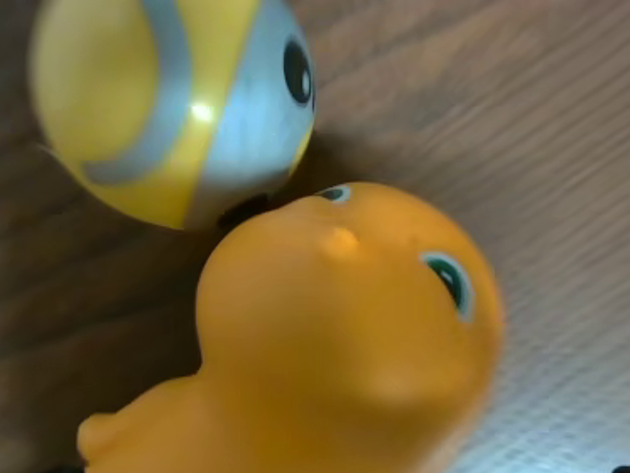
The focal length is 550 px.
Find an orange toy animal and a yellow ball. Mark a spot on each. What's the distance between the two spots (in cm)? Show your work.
Orange toy animal: at (262, 463), depth ≈ 9.6 cm
Yellow ball: at (173, 76), depth ≈ 9.4 cm
Offset in the image plane ≈ 6.9 cm
Depth offset = 9.6 - 9.4 = 0.2 cm
Distance = √(offset in the image plane² + depth offset²) = √(6.9² + 0.2²) = 6.9 cm
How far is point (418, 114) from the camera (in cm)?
15.0
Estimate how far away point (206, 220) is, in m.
0.117
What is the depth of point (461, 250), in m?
0.102
